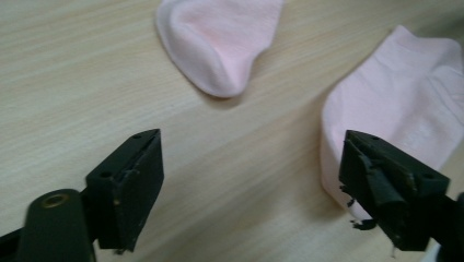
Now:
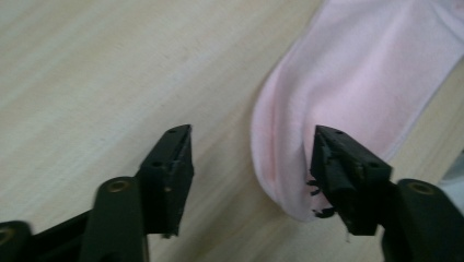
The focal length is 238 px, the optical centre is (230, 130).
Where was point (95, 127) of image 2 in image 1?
[169, 93]
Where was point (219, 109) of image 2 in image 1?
[275, 111]
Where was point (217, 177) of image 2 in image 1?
[264, 165]
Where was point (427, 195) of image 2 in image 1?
on the gripper
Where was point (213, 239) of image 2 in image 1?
[251, 219]
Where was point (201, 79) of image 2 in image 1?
[264, 84]
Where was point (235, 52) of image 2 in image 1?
[294, 73]
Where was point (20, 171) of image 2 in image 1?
[94, 109]
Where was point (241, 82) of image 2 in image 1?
[295, 96]
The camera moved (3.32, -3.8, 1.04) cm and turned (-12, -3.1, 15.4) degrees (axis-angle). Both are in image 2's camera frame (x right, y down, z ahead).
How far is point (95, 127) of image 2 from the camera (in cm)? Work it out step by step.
In image 1: (169, 93)
Lens distortion: small
Corrected for the turn = (169, 93) rotated by (12, 3.1, -15.4) degrees = (165, 58)
Parallax in x = 165 − 95 = 70 px
Pixels from centre = 165 − 230 = -65 px
Depth = (focal length × move right − pixels from centre × move ahead) / parallax = (238 × 3.32 − (-65) × 1.04) / 70 = (790.16 − (-67.6)) / 70 = 857.76 / 70 = 12.3 cm
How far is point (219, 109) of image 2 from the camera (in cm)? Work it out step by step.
In image 1: (275, 111)
Lens distortion: small
Corrected for the turn = (275, 111) rotated by (12, 3.1, -15.4) degrees = (277, 45)
Parallax in y = 45 − 109 = -64 px
Pixels from centre = 45 − 130 = -85 px
Depth = (focal length × move down − pixels from centre × move ahead) / parallax = (238 × (-3.8) − (-85) × 1.04) / (-64) = (-904.4 − (-88.4)) / (-64) = -816 / (-64) = 12.8 cm
